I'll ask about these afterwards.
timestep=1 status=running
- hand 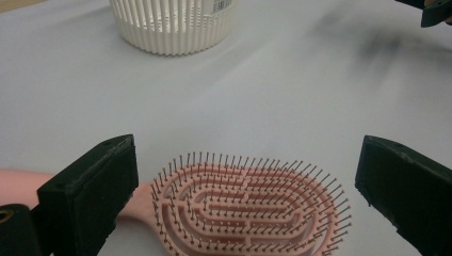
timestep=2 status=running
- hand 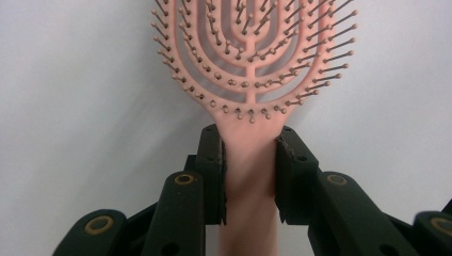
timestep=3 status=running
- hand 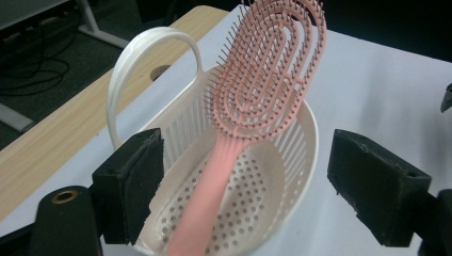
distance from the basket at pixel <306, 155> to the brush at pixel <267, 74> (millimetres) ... 64
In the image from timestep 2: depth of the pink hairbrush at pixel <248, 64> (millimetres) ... 76
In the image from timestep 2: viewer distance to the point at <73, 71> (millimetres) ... 126
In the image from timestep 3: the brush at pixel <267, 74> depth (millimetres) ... 163
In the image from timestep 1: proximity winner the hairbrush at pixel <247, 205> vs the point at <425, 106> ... hairbrush at pixel <247, 205>
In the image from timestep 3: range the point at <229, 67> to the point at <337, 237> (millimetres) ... 188
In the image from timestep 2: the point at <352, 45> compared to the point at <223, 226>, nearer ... point at <223, 226>
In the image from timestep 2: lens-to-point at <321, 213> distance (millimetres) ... 68
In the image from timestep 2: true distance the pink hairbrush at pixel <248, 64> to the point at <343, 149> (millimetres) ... 87
